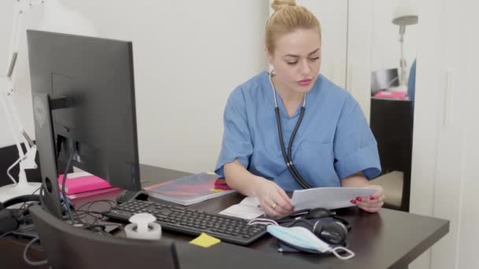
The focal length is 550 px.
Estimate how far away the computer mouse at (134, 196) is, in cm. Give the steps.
Opposite edges: (116, 199), (148, 195)
Real size parallel to the image plane ≈ 9.3 cm
Size in pixels = √((148 - 116)² + (199 - 195)²) = 32 px
Depth = focal length × real size / size in pixels = 550 × 9.3 / 32 = 159.8 cm
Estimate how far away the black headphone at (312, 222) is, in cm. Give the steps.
Opposite edges: (284, 218), (346, 243)
Real size parallel to the image plane ≈ 15.3 cm
Size in pixels = √((346 - 284)² + (243 - 218)²) = 67 px
Depth = focal length × real size / size in pixels = 550 × 15.3 / 67 = 125.6 cm
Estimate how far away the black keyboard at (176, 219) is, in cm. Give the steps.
Opposite edges: (116, 206), (262, 235)
Real size parallel to the image plane ≈ 35.2 cm
Size in pixels = √((262 - 116)² + (235 - 206)²) = 149 px
Depth = focal length × real size / size in pixels = 550 × 35.2 / 149 = 129.9 cm
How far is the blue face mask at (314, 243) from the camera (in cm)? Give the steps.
Opposite edges: (268, 225), (348, 258)
Real size parallel to the image plane ≈ 17.7 cm
Size in pixels = √((348 - 268)² + (258 - 225)²) = 87 px
Depth = focal length × real size / size in pixels = 550 × 17.7 / 87 = 111.9 cm
